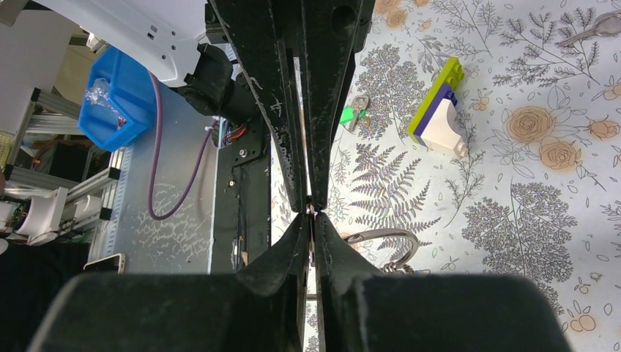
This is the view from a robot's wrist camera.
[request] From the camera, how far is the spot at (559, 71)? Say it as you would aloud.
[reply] thirty-one centimetres
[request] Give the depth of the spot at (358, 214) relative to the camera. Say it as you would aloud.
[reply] thirty-nine centimetres
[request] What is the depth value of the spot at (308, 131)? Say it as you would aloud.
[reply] twelve centimetres
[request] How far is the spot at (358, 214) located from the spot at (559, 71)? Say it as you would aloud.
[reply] twenty-five centimetres
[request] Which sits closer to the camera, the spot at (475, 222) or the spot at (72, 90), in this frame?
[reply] the spot at (475, 222)
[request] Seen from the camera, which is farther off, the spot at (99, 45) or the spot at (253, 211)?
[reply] the spot at (99, 45)
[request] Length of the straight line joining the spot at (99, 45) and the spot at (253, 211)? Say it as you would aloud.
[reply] one hundred twenty-two centimetres
